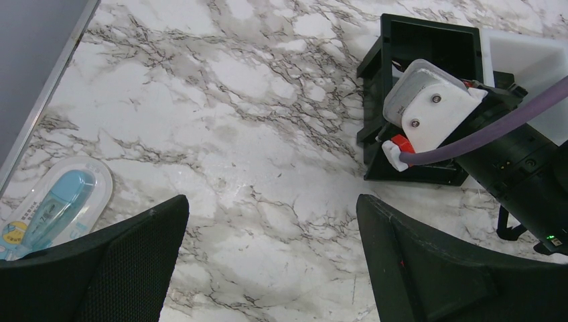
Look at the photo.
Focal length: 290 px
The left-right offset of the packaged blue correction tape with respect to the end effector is 22.3 cm left.
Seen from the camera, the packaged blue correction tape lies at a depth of 28.7 cm.
